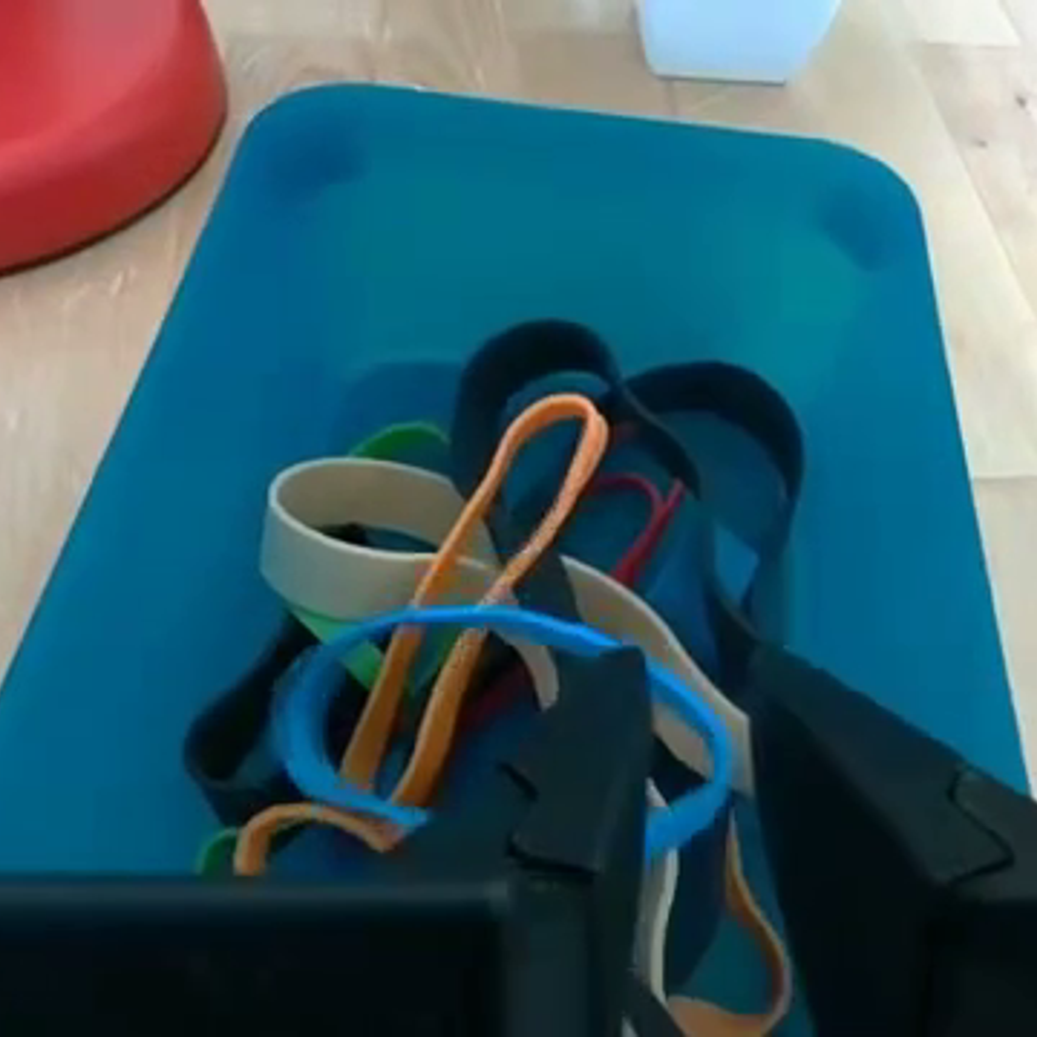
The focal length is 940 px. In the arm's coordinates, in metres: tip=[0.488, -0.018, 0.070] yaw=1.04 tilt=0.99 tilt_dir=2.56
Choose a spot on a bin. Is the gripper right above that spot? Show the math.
Bin: pixel (226, 404)
Spot straight below the gripper: (629, 869)
Error right in the image ≈ -0.076 m
Error up in the image ≈ 0.063 m
Image right, in the arm's axes = (cos(yaw), sin(yaw)) = (cos(1.04), sin(1.04)) = (0.506, 0.862)
Image up, in the arm's axes = (-sin(yaw), cos(yaw)) = (-0.862, 0.506)
Move = error right × image right + error up × image up = -0.076 × (0.506, 0.862) + 0.063 × (-0.862, 0.506) = (-0.093, -0.034) m
New position = tip + move = (0.488, -0.018) + (-0.093, -0.034) = (0.395, -0.052) m
Length of the move = √((-0.093)² + (-0.034)²) = 0.099 m
Lined up (within 0.02 m)? 0.099 ≥ 0.02, so no
